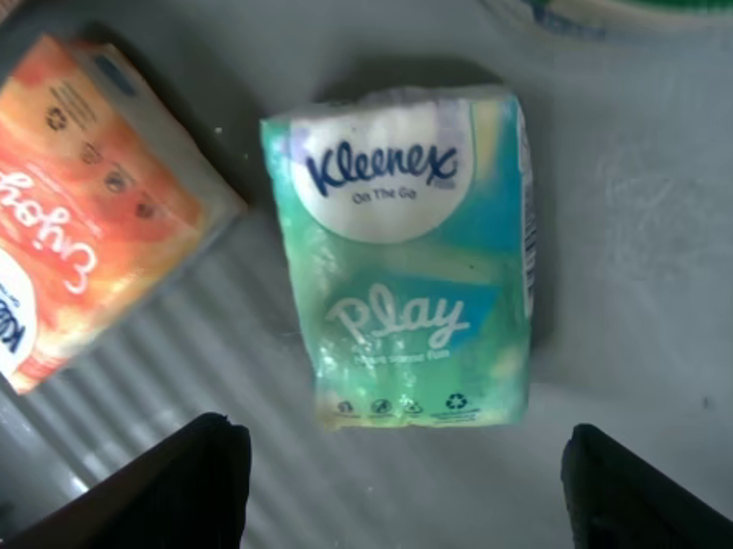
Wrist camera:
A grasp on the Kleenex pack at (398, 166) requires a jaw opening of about 5.2cm.
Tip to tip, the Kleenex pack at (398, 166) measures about 7.4cm.
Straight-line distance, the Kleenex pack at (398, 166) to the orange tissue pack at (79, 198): 7.2cm.
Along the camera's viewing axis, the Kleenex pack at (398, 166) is 10.0cm out.
